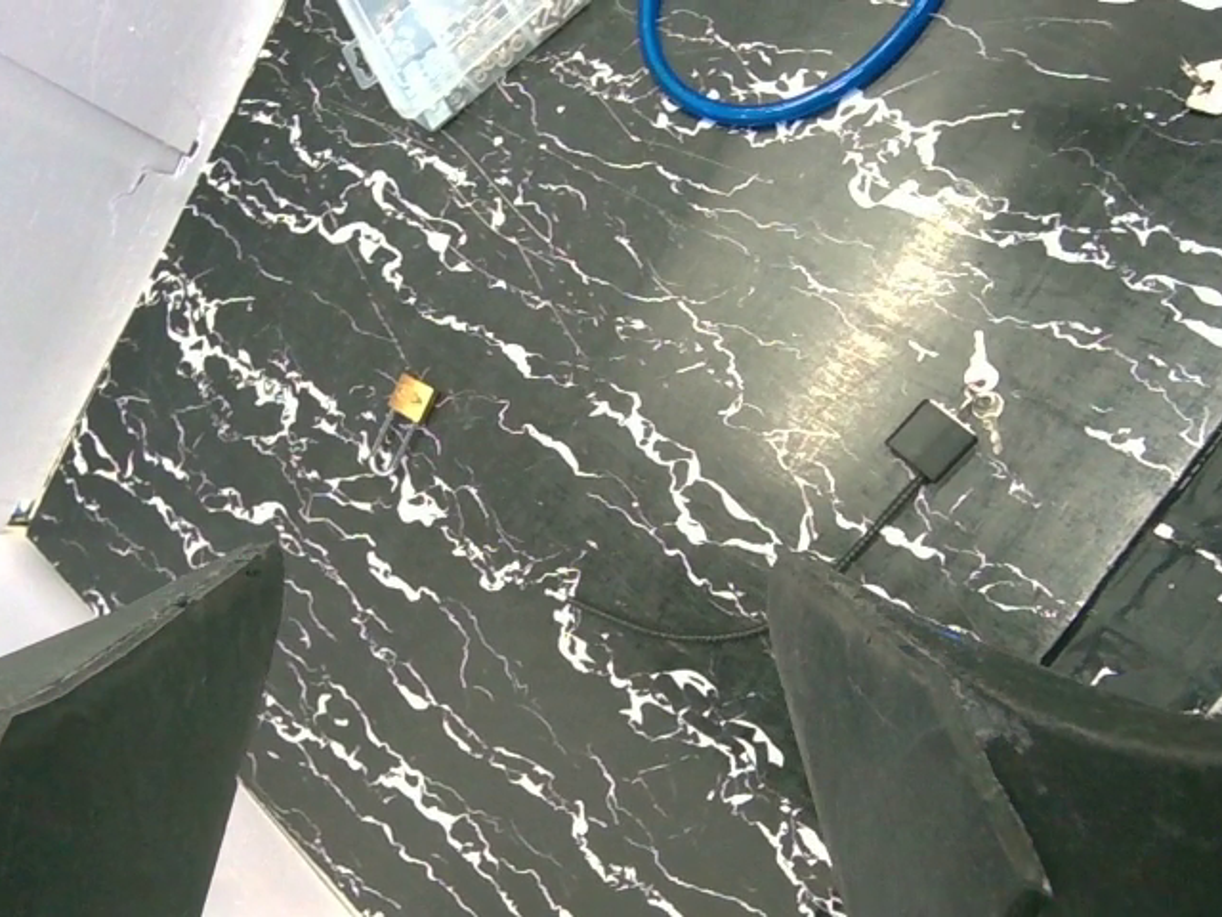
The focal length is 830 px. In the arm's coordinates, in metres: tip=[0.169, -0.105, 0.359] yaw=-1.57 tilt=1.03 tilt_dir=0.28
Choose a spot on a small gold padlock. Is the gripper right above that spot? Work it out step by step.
Small gold padlock: pixel (405, 398)
Where the gripper would land: (779, 549)
Error right in the picture ≈ -0.250 m
Error up in the picture ≈ 0.102 m
Picture right, in the arm's axes = (cos(yaw), sin(yaw)) = (cos(-1.57), sin(-1.57)) = (0.001, -1.000)
Picture up, in the arm's axes = (-sin(yaw), cos(yaw)) = (1.000, 0.001)
Move = error right · picture right + error up · picture up = -0.250 · (0.001, -1.000) + 0.102 · (1.000, 0.001) = (0.102, 0.250) m
New position = tip + move = (0.169, -0.105) + (0.102, 0.250) = (0.271, 0.145) m
Length of the move = √(0.102² + 0.250²) = 0.270 m
Lined up (within 0.02 m)? 0.270 ≥ 0.02, so no
